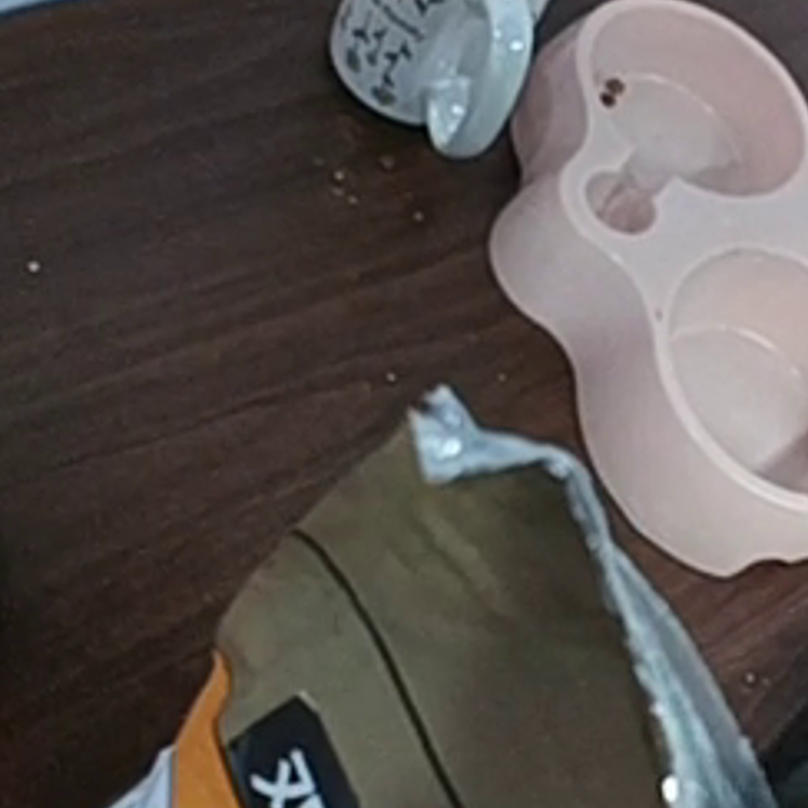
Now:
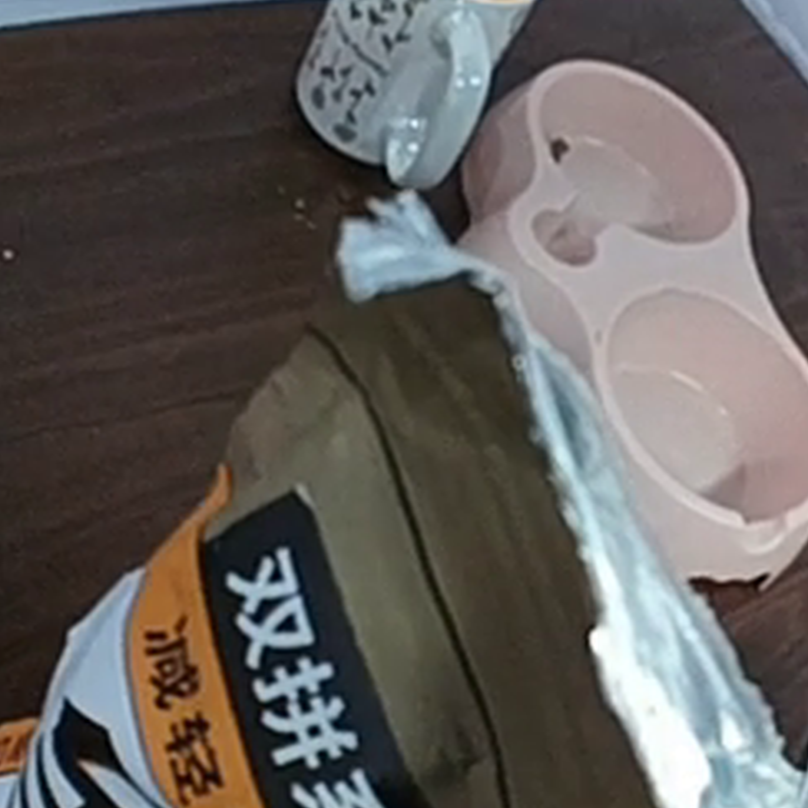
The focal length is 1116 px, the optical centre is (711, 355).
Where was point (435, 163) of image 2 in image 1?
[480, 131]
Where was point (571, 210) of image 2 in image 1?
[627, 167]
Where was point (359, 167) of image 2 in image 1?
[401, 129]
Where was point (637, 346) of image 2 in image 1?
[701, 308]
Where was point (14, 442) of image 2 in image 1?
[55, 472]
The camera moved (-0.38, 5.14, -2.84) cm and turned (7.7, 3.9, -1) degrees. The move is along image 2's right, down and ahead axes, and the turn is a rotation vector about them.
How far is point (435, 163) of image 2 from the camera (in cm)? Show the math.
In image 1: (480, 131)
Lens distortion: too large to triangulate
Estimated depth ≈ 49.2 cm
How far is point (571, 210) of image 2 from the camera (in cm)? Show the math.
In image 1: (627, 167)
Lens distortion: small
Corrected for the turn = (627, 167) rotated by (-7.7, -3.9, 1) degrees = (554, 316)
Disparity in y = 316 − 210 = 106 px
Pixels from centre = 316 − 355 = -39 px
Depth = (focal length × move down − pixels from centre × move ahead) ÷ disparity = (1116 × 5.14 − (-39) × (-2.84)) ÷ 106 = (5736.24 − 110.76) ÷ 106 = 5625.48 ÷ 106 = 53.1 cm
